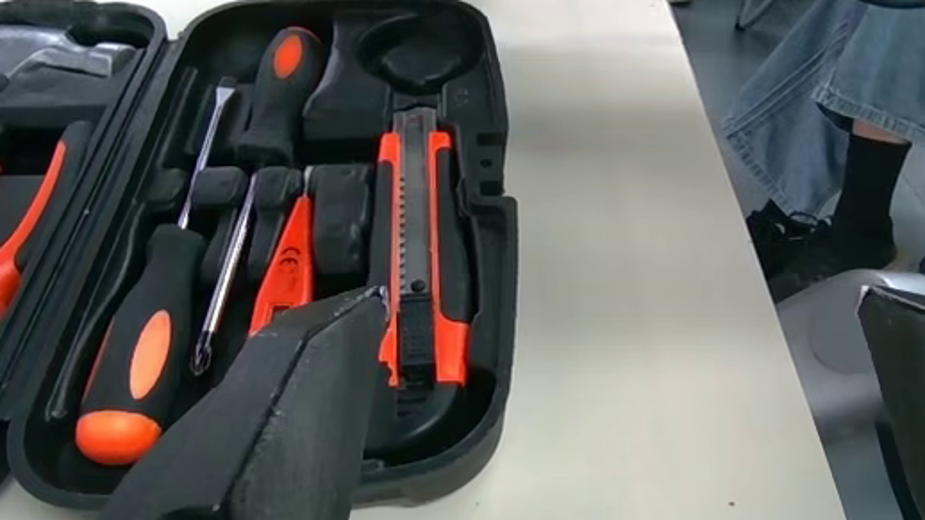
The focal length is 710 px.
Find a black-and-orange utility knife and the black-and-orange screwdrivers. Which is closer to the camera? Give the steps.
Black-and-orange utility knife: pixel (418, 263), depth ≈ 24.4 cm
Black-and-orange screwdrivers: pixel (150, 361), depth ≈ 21.1 cm
Depths: 21.1 < 24.4
Answer: black-and-orange screwdrivers
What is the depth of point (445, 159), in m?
0.278
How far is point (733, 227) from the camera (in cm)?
28.8
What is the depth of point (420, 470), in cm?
19.7
